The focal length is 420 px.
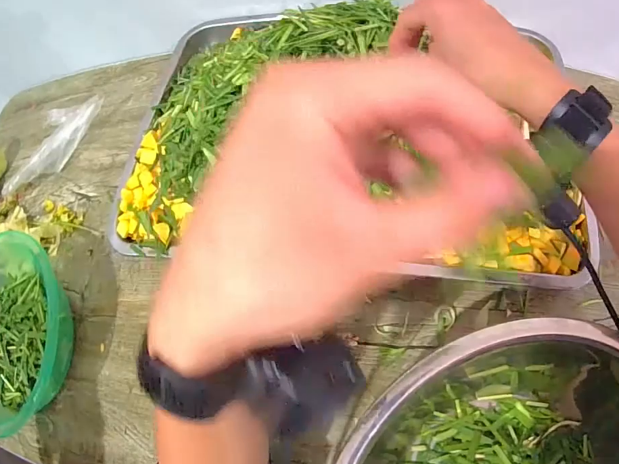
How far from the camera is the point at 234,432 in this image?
209mm

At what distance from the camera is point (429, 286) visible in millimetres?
374

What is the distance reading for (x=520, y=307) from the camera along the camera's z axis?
13.94 inches

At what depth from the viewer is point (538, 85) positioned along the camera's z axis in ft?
0.718

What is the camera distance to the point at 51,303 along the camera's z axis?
1.174 feet

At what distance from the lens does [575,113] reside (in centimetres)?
20.5

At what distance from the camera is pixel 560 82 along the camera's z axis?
0.217 m

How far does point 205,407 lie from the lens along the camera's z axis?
0.574ft

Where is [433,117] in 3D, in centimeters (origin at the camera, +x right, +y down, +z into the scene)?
(3.7, -3.6, 11.9)

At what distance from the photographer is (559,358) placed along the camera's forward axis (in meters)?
0.346
